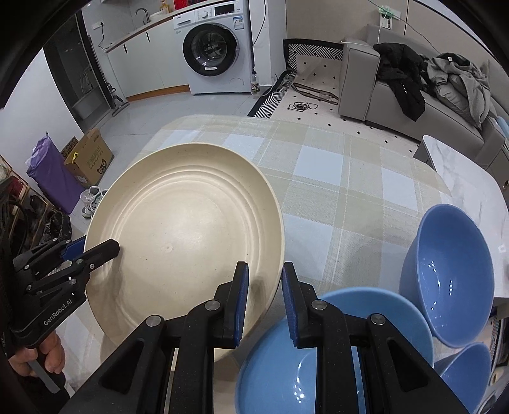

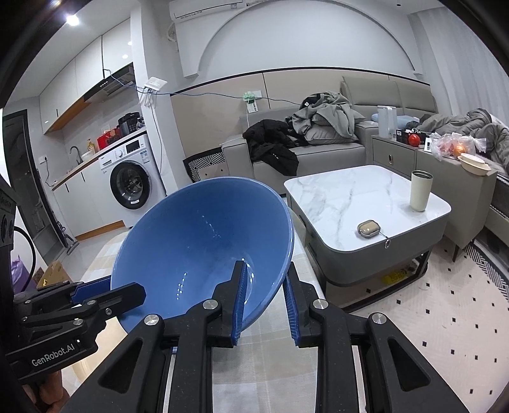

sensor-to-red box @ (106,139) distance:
1738 mm
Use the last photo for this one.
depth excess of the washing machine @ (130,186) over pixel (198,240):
1567 mm
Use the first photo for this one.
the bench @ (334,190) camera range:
305 mm
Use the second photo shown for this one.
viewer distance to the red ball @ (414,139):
860 mm
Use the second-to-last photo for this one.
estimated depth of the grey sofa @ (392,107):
958 mm
